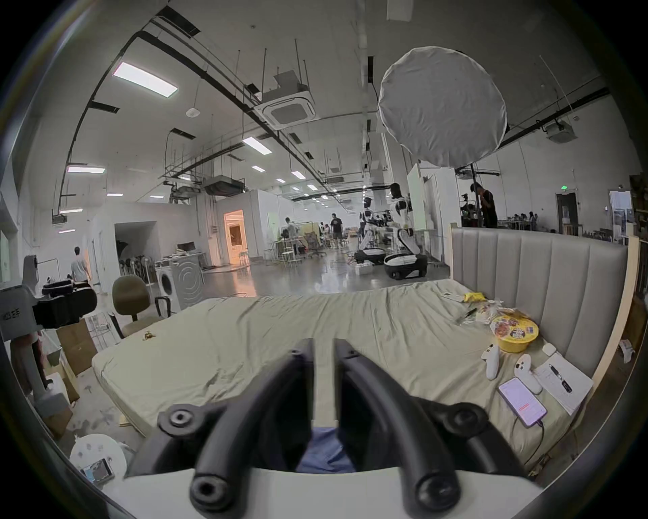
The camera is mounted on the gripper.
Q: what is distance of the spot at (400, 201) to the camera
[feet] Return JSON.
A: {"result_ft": 8.9}
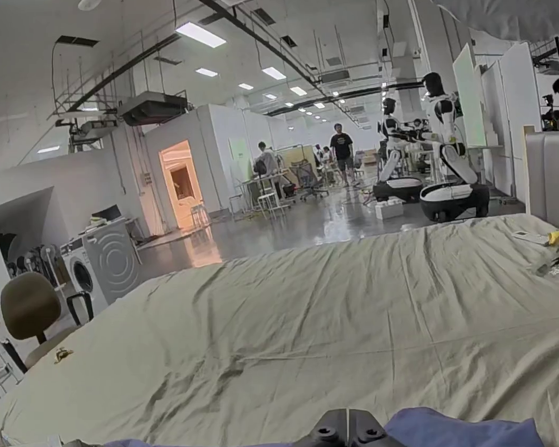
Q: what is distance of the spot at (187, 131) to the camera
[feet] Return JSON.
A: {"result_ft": 25.3}
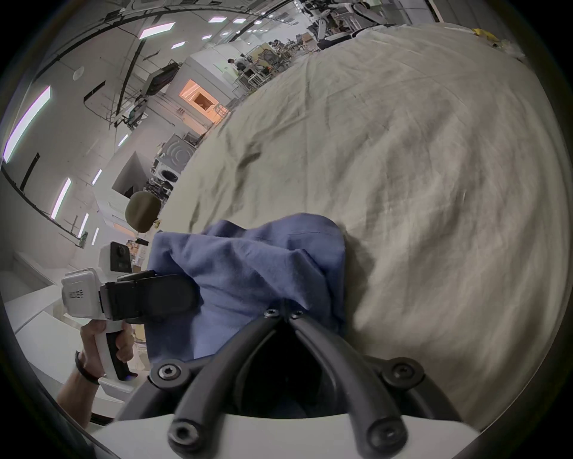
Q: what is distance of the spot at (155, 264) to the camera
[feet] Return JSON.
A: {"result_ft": 0.5}
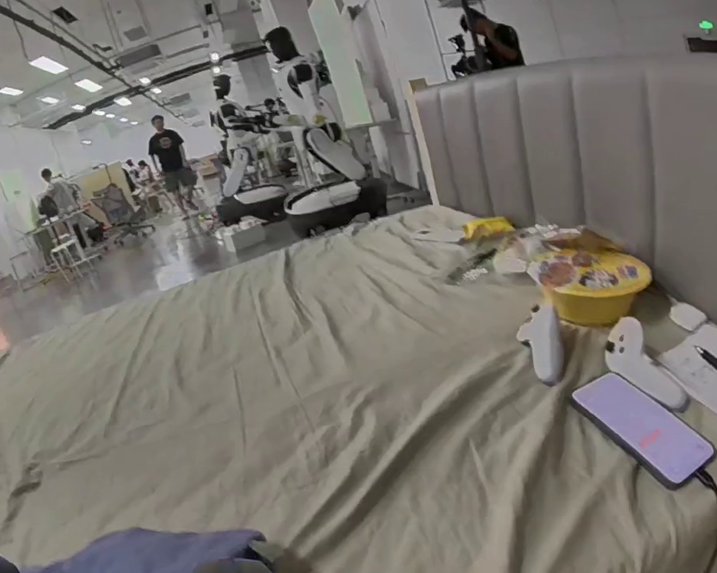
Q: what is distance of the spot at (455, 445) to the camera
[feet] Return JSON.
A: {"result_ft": 1.4}
